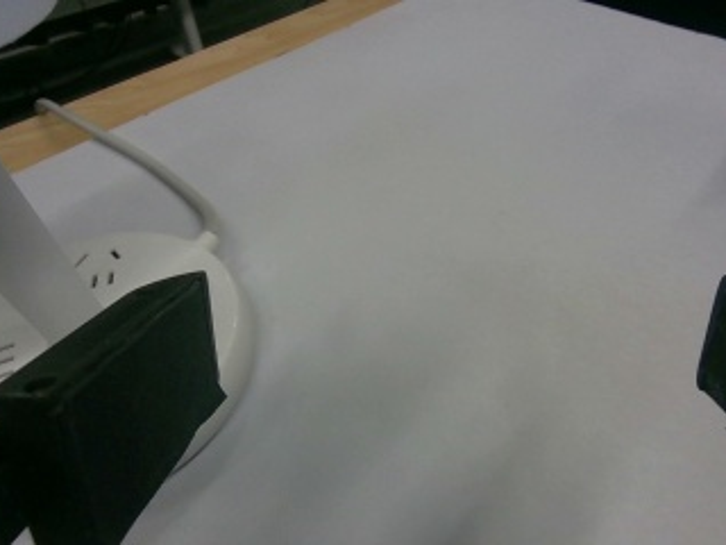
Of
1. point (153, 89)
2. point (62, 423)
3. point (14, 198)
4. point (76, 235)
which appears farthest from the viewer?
point (153, 89)

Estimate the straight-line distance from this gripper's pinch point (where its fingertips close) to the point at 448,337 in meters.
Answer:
0.113

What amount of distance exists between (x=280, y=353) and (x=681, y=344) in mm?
181

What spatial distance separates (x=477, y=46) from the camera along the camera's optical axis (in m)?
0.414

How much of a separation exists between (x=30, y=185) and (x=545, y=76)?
362 mm

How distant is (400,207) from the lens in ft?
0.922

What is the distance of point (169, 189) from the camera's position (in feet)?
0.988

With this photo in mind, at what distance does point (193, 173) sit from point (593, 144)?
256 mm

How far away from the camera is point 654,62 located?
38.5cm

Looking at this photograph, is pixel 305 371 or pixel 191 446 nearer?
pixel 191 446

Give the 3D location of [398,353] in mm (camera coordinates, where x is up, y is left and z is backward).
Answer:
(-36, -16, -217)

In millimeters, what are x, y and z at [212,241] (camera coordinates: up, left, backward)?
(14, 70, -240)

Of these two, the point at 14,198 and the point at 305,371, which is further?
the point at 305,371

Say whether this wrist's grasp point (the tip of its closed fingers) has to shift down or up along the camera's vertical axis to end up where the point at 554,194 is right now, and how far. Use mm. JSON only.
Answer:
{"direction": "up", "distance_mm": 54}

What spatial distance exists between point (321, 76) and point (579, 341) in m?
0.283

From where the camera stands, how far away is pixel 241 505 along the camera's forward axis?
180 millimetres

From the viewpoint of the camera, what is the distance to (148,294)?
84mm

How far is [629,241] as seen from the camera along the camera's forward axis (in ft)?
0.835

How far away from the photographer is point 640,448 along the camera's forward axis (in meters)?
0.181

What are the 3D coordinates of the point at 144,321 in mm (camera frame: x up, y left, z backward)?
(-7, 32, -75)

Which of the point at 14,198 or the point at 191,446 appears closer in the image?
the point at 14,198

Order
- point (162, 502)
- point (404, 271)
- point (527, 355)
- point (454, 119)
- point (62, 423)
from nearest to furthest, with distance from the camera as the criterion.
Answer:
point (62, 423)
point (162, 502)
point (527, 355)
point (404, 271)
point (454, 119)

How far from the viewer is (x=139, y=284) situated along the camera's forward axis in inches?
8.33

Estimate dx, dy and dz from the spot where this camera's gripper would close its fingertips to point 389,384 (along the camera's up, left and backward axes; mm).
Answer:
(-40, 9, -96)

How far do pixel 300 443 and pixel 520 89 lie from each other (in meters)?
0.304

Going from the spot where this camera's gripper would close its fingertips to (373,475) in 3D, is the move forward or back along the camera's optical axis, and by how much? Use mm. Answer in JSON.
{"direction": "forward", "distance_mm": 71}

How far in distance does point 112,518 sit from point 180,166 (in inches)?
10.96
